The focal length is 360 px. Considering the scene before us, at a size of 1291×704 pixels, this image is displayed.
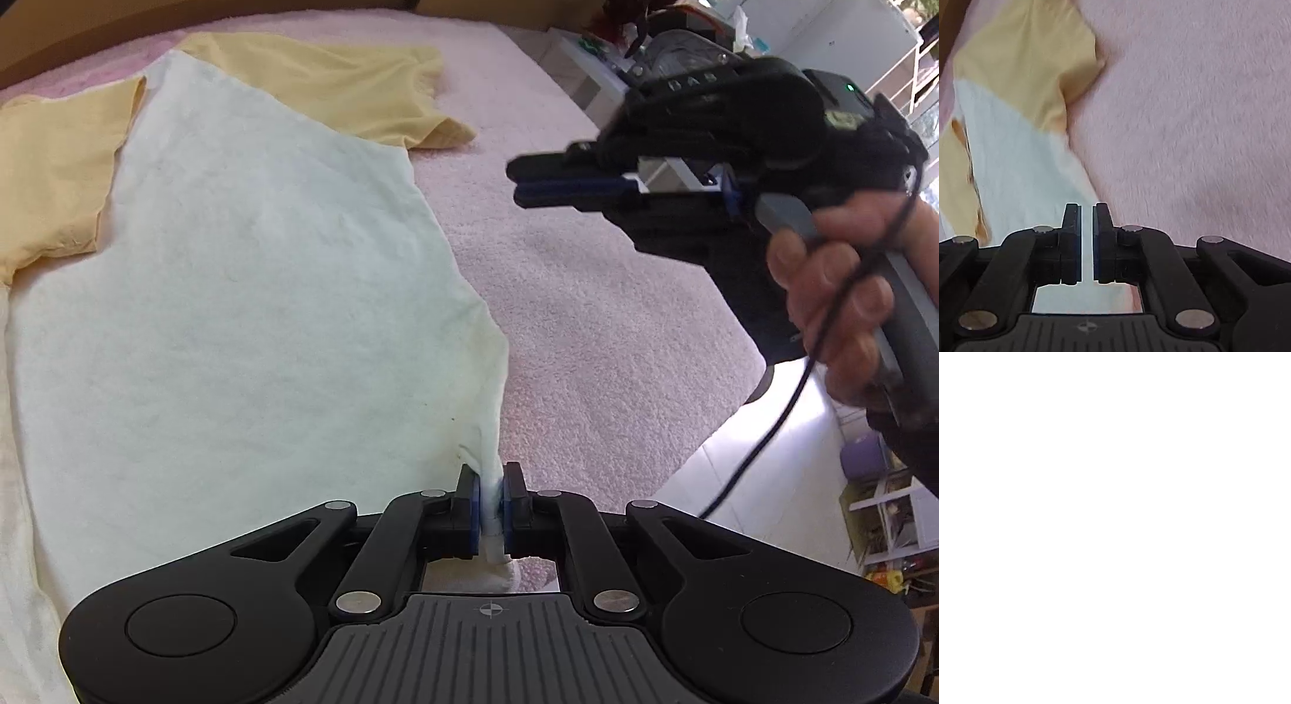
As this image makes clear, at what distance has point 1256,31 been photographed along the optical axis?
148 mm

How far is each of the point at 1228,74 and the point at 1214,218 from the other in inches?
2.70

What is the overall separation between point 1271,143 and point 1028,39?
0.658ft

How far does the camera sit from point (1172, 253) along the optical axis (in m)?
0.085

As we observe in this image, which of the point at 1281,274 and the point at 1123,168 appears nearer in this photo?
the point at 1281,274

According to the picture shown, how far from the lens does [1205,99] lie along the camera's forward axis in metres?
0.172

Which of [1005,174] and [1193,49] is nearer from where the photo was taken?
[1193,49]

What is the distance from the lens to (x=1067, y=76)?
22.0cm

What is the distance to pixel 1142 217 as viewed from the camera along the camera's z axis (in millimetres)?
207

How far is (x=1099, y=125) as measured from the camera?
226 millimetres

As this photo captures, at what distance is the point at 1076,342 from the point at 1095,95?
188mm

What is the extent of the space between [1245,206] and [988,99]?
257 millimetres

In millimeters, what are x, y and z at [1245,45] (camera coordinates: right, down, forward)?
(60, -57, 153)

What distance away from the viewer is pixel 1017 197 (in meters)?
0.300

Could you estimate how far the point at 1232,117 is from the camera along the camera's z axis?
163mm

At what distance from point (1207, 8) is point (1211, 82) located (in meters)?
0.037

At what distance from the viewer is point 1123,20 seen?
20.4 centimetres

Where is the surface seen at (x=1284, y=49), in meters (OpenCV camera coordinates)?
(0.074, -0.051, 0.140)

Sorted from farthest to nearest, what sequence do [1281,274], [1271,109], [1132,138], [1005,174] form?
[1005,174] → [1132,138] → [1271,109] → [1281,274]

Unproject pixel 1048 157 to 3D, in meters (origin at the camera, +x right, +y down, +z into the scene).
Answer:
(-0.048, -0.013, 0.263)

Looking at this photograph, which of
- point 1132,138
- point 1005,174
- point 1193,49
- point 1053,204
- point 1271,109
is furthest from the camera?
point 1005,174

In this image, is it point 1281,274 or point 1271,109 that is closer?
point 1281,274

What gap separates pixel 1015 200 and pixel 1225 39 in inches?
8.49
